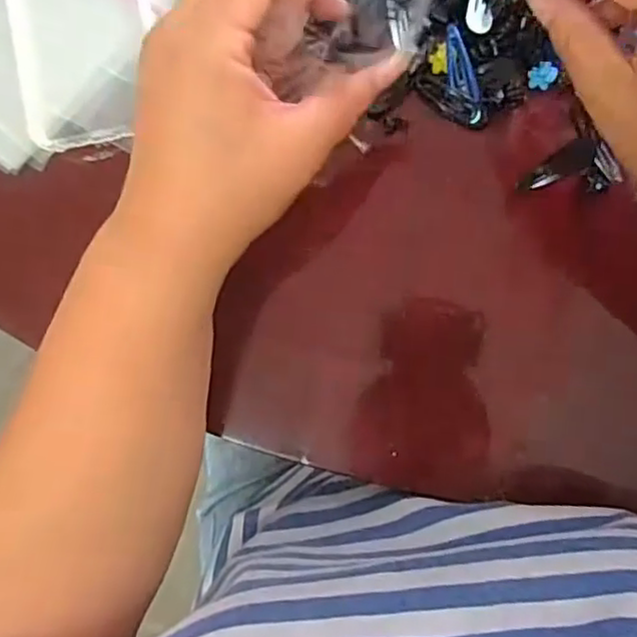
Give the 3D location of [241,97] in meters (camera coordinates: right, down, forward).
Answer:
(-0.026, -0.082, 0.244)

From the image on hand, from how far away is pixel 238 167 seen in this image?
252 millimetres

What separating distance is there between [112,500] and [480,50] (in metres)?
0.270

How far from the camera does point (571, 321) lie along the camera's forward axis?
39.8 centimetres

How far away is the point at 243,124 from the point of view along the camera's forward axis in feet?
0.810

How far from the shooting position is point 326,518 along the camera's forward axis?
342mm

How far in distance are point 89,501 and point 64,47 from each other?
0.219 metres

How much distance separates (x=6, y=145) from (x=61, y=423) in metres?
0.142

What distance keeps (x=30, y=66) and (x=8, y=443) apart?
0.180 m

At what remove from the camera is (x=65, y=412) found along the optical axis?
0.296m

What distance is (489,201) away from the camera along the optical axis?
15.74 inches

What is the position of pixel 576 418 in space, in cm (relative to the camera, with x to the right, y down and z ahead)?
(16.6, 6.3, 40.2)

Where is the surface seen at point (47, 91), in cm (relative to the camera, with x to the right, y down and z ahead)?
(-13.0, -11.3, 33.9)

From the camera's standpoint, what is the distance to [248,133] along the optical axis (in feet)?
0.816

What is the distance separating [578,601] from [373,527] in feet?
0.386

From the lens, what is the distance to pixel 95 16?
341 mm

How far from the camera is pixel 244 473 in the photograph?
1.796 feet

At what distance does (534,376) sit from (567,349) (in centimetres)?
2.9
